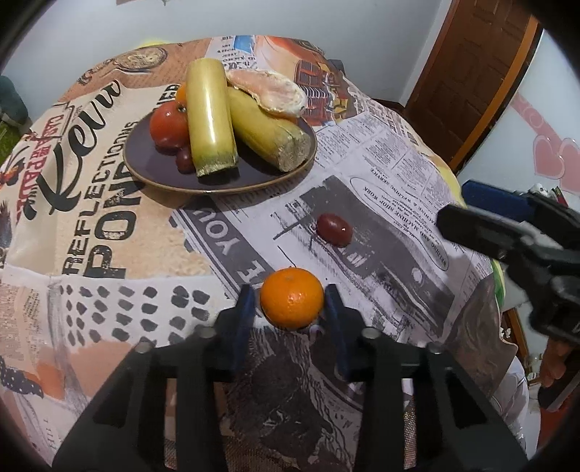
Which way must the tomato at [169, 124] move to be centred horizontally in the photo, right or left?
Right
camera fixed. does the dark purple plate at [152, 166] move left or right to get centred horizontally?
Right
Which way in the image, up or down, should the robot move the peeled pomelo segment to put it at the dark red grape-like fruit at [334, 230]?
Down
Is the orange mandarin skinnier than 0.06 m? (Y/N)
Y
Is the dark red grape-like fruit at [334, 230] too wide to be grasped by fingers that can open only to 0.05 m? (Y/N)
N
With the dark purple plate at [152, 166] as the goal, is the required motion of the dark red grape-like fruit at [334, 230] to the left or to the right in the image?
Left
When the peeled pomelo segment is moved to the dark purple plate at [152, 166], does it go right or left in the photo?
Left
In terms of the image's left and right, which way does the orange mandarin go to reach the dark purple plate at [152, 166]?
Left
